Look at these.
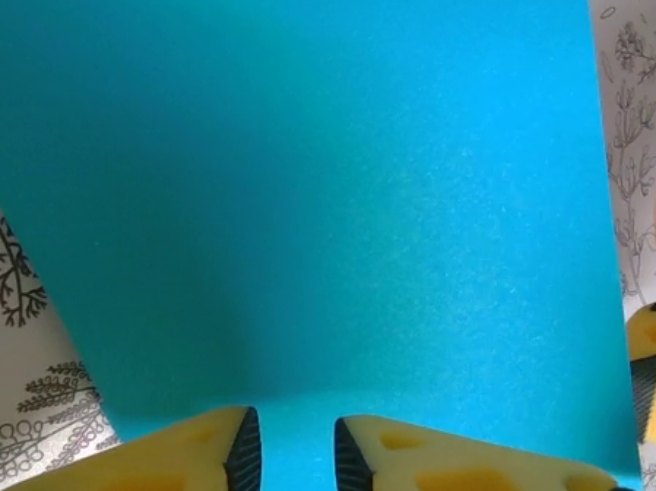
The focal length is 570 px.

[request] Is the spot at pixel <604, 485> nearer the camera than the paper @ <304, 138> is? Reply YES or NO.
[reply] YES
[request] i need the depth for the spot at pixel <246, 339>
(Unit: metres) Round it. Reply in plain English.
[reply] About 0.10 m.
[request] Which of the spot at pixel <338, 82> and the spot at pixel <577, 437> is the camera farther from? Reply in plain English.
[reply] The spot at pixel <577, 437>, by depth.
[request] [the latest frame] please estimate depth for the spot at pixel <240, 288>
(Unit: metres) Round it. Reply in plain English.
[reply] 0.10 m, roughly.
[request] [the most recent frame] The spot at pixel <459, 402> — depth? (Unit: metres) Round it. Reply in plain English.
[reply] Somewhere near 0.11 m.
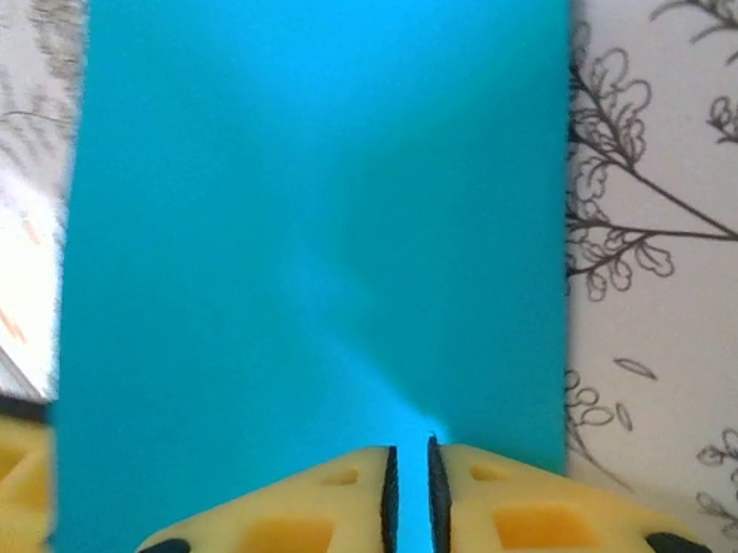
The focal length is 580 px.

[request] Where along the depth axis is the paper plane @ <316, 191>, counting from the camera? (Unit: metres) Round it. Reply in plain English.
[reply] 0.09 m or so.
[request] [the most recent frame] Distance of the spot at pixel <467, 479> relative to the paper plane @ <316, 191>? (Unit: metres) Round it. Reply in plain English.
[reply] Roughly 0.05 m in a straight line.
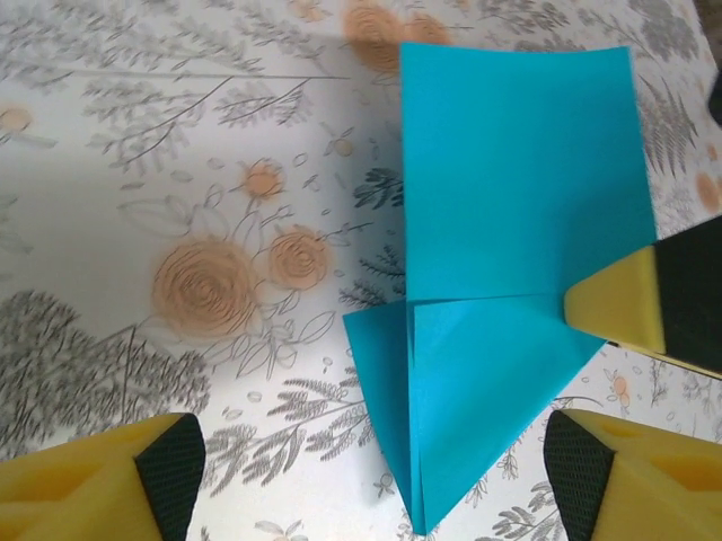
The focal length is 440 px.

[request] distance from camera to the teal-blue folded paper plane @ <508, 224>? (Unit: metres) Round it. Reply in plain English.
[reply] It's about 0.18 m away.
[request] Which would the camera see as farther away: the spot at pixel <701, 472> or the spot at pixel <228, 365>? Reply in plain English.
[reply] My answer is the spot at pixel <228, 365>.
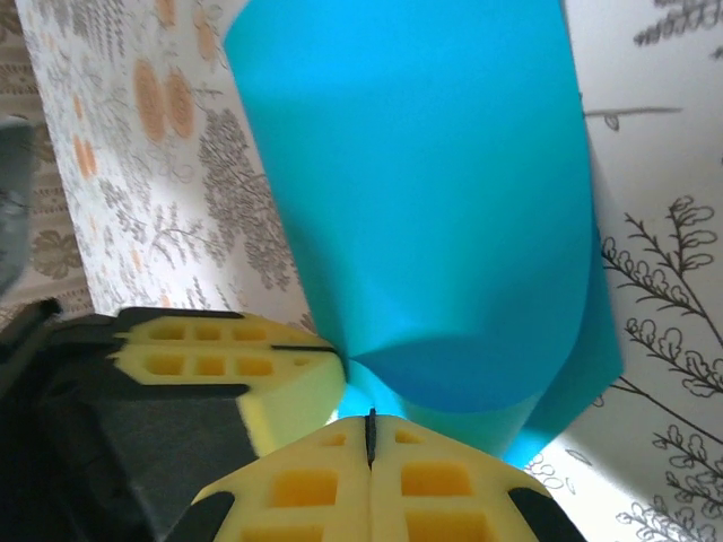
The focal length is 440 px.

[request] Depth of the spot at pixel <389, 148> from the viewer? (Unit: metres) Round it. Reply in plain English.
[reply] I'd estimate 0.11 m.
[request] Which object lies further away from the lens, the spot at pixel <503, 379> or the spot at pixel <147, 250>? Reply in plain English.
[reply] The spot at pixel <147, 250>, I'd say.
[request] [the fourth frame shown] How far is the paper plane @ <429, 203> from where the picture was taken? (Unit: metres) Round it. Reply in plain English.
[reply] The camera is 0.10 m from the paper plane @ <429, 203>.
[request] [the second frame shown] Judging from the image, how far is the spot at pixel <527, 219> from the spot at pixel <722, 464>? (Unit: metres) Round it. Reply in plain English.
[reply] It comes to 0.04 m.
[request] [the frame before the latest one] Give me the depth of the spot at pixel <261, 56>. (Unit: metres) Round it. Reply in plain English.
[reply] Close to 0.21 m.
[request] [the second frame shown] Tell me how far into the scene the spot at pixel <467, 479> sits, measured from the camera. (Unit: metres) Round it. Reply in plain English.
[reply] Approximately 0.08 m.
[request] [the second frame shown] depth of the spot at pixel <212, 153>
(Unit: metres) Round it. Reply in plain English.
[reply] The spot at pixel <212, 153> sits about 0.10 m away.
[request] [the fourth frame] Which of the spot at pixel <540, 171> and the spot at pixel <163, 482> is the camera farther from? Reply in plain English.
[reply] The spot at pixel <163, 482> is farther.
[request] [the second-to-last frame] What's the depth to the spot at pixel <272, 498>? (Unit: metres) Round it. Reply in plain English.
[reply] Around 0.17 m.
